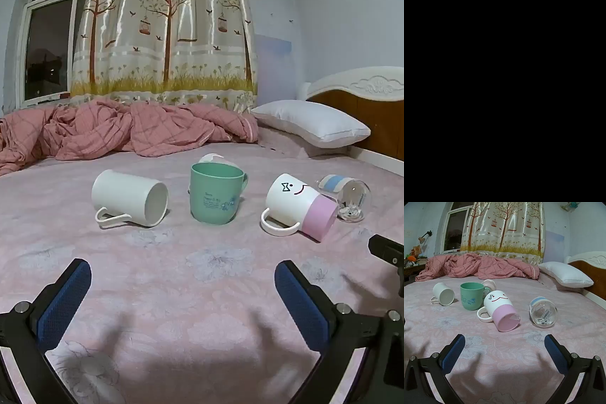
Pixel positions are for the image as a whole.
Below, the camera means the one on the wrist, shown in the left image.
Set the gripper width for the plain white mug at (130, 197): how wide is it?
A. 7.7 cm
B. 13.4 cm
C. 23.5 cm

A

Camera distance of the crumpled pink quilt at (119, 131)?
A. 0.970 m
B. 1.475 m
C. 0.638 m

A

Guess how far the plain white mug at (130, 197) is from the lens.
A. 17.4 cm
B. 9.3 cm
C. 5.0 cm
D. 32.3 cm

D

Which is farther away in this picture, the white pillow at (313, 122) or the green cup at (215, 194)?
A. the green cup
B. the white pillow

B

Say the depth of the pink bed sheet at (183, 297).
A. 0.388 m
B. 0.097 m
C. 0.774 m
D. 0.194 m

D

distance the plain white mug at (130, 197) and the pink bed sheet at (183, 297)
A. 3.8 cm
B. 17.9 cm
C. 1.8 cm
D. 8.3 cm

B

